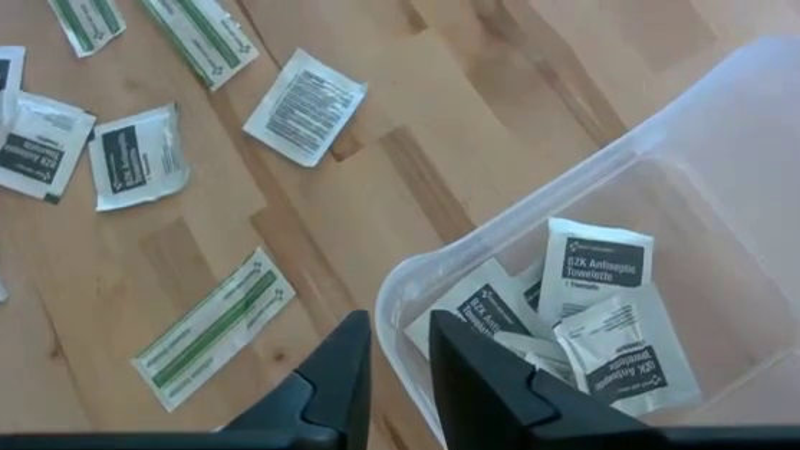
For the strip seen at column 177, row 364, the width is 3.3 cm.
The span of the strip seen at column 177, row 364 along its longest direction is 8.9 cm.
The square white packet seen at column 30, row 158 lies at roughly 26.3 cm from the camera.
